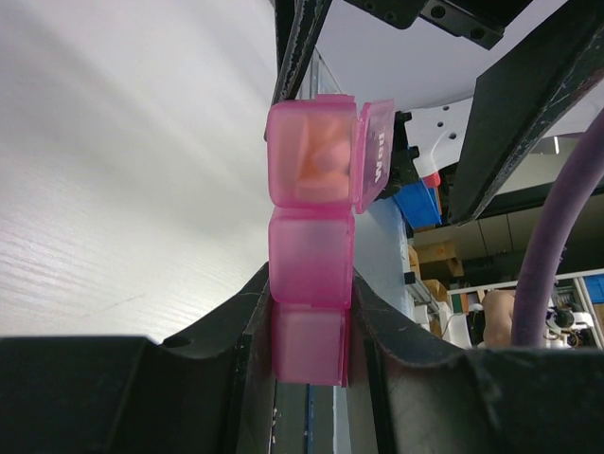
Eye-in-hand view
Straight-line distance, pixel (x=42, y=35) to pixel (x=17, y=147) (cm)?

8

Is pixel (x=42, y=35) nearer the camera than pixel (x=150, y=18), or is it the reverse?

pixel (x=42, y=35)

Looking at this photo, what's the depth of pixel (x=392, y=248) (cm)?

84

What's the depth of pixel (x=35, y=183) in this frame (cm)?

20

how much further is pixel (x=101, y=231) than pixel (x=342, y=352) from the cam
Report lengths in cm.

12

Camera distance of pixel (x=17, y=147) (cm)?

20

